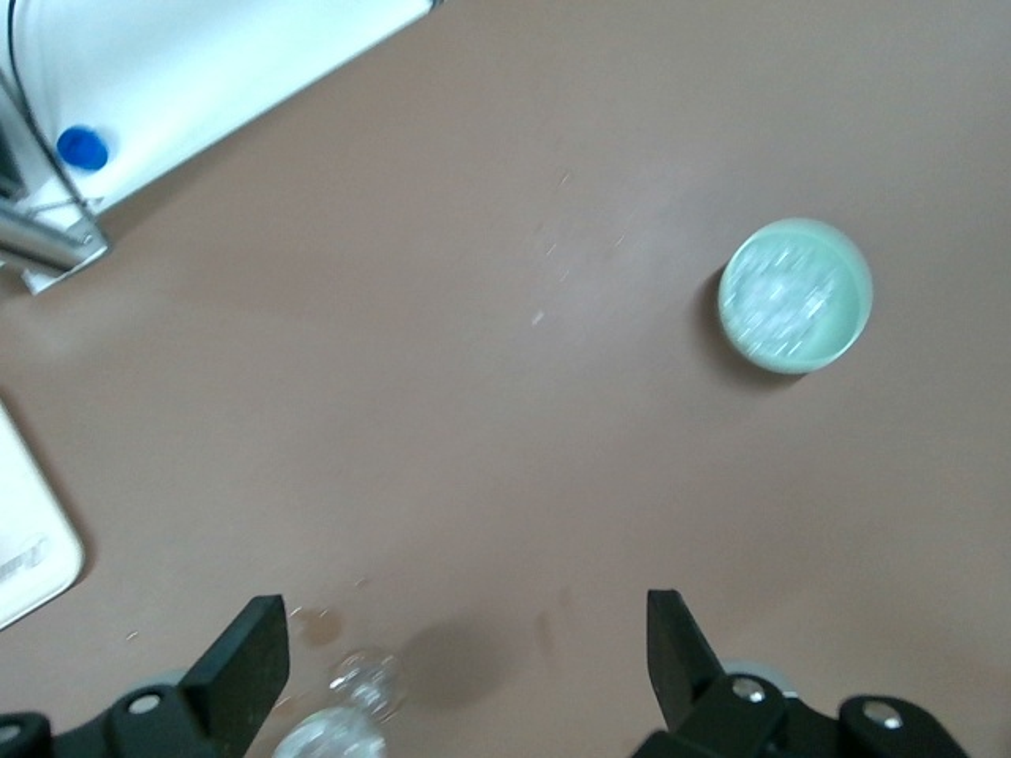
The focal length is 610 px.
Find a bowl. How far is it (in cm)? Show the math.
Pixel: (795, 296)
Edges: (739, 250), (851, 343)
Apparent size = sqrt((851 - 739)^2 + (343 - 250)^2) = 146 px
Actual size: about 13.3 cm
Distance = focal length * actual size / apparent size = 610 * 13.3 / 146 = 55.6 cm
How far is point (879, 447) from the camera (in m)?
0.593
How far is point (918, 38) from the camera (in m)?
0.619
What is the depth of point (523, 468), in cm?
58.9
